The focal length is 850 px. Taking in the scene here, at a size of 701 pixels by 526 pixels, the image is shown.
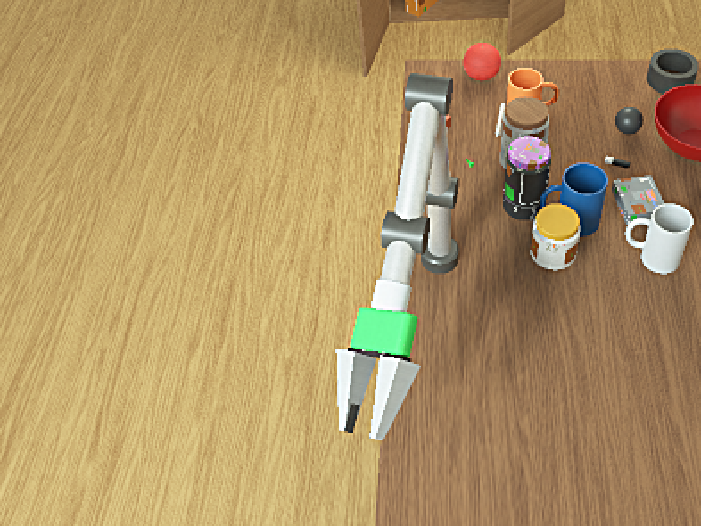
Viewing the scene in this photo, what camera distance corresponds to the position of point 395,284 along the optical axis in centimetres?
111.4

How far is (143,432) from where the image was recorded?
2.193m

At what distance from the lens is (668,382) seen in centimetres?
132.7

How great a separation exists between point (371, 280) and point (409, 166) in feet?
4.265

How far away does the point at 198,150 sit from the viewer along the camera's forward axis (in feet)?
9.260

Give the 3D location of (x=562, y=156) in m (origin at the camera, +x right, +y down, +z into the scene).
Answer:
(0.426, -0.214, 1.660)

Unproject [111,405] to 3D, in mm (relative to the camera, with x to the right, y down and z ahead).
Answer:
(-606, 361, 2250)

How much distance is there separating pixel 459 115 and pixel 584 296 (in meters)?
0.519

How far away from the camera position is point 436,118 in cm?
113.9

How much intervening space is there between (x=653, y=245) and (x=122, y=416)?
4.665 feet

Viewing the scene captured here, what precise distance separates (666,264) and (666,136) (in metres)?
0.289

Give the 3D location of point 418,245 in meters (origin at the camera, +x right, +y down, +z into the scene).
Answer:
(0.091, -0.024, 1.124)

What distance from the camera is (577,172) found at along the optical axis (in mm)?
1501

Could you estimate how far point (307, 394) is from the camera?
7.261ft

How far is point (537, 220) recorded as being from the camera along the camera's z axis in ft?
4.713

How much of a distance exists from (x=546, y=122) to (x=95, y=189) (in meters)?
1.683

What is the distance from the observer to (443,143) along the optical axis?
1234 mm

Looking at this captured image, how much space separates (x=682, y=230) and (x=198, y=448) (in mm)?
1291
